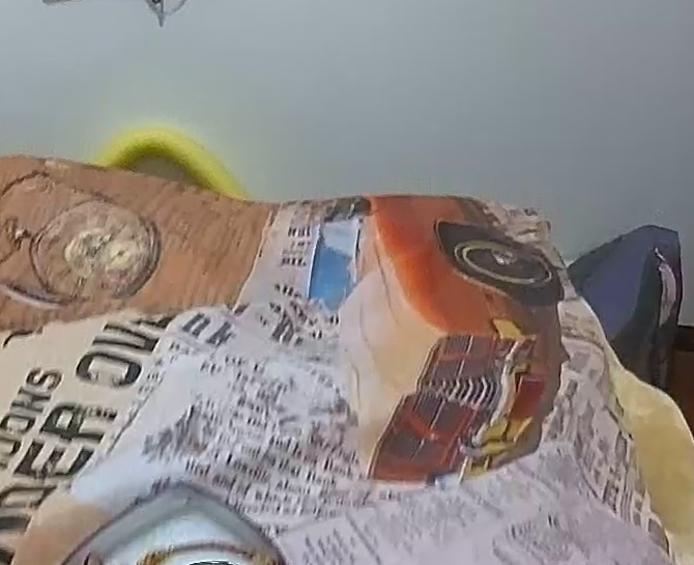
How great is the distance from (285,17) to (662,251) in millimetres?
933

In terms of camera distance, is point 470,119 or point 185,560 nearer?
point 185,560

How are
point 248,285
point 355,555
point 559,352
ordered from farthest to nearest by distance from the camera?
point 248,285, point 559,352, point 355,555

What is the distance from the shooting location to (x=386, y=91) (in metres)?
1.384

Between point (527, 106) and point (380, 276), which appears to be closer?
point (380, 276)

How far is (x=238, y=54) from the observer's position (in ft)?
4.373

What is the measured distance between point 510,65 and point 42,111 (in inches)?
41.51

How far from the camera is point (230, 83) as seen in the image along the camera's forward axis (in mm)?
1358

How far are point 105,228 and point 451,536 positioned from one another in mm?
484

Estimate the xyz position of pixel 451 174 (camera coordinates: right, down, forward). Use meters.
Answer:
(0.246, -0.255, 1.472)

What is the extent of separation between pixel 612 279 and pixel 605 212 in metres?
0.246

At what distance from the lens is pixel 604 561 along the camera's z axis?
0.929ft

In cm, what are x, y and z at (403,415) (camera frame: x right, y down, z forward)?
(3.5, 7.9, 38.3)

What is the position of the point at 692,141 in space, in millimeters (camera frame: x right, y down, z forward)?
(887, -401, 1442)

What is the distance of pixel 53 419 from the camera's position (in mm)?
339

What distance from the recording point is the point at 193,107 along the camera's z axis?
4.505ft

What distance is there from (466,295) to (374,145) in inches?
34.19

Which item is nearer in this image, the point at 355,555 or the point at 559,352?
the point at 355,555

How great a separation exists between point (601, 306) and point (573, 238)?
257 mm

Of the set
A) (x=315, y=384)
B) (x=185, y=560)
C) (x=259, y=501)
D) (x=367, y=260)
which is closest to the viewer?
(x=185, y=560)

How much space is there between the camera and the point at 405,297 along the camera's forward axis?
61.9 centimetres

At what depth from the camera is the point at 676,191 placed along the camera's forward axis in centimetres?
149.8

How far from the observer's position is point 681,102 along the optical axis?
1400 millimetres
